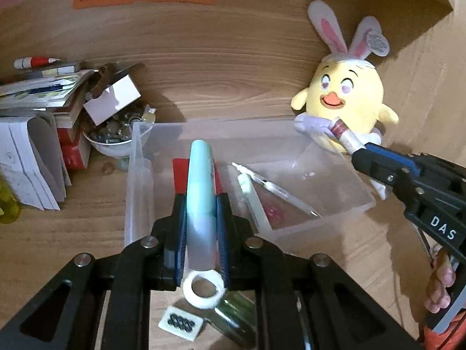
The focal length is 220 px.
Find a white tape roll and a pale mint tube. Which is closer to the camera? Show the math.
White tape roll: at (199, 302), depth ~ 15.6 cm
Pale mint tube: at (201, 200), depth ~ 11.2 cm
Comparison: 11.2 < 15.6
Closer: pale mint tube
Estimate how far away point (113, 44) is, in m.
0.281
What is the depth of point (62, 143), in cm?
24.1
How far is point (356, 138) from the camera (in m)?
0.152
